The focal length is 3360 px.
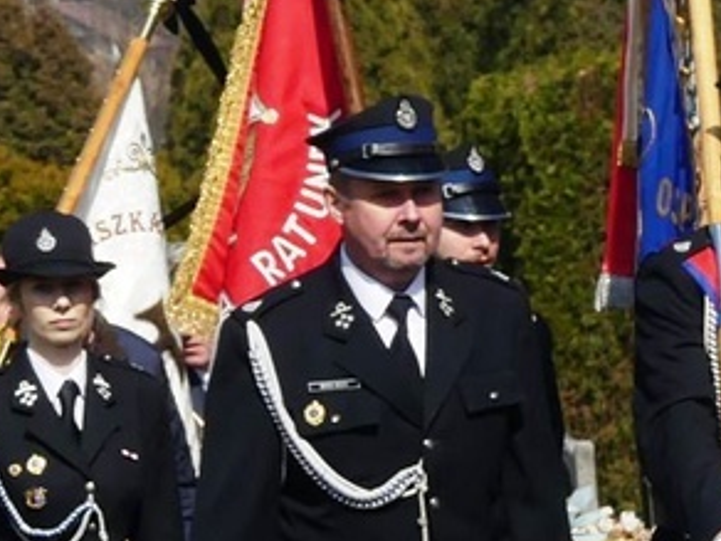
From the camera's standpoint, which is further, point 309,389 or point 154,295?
point 154,295

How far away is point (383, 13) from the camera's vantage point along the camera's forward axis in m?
37.0

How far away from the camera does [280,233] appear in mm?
10579

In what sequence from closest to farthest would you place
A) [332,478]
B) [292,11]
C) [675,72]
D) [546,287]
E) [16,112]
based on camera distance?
[332,478]
[675,72]
[292,11]
[546,287]
[16,112]

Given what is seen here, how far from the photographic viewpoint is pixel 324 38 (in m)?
10.6

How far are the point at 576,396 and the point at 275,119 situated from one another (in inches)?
358

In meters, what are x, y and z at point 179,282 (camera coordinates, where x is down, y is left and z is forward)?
(0.04, 0.59, 10.94)

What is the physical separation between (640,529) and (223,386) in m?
5.37

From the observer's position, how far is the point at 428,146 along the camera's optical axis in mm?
6917

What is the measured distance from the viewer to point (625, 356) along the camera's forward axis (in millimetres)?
19183

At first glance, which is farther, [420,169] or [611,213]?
[611,213]

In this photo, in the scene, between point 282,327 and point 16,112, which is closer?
point 282,327

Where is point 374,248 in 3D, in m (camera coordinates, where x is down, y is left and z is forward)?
(-0.05, -0.03, 6.92)

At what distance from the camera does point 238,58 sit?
10.8 meters

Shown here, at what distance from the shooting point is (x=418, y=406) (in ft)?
22.5

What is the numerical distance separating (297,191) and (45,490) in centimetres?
276

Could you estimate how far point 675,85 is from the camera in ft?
26.6

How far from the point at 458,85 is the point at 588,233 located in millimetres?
24431

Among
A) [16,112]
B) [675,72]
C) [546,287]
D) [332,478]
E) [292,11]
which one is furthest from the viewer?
[16,112]

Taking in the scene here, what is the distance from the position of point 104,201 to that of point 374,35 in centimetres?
2563

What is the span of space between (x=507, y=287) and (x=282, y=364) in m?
0.52

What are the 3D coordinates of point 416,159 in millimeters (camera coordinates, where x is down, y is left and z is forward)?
(-227, -114, 6882)

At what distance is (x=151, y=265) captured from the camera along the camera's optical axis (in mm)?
11242
